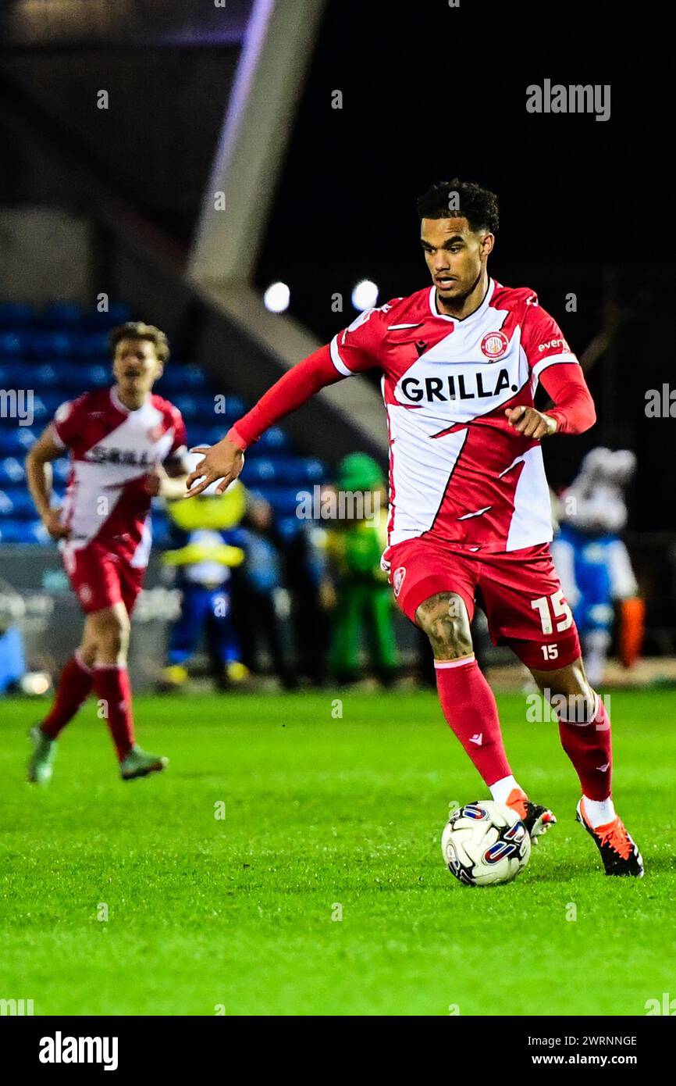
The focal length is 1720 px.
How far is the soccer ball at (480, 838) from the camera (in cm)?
539.1
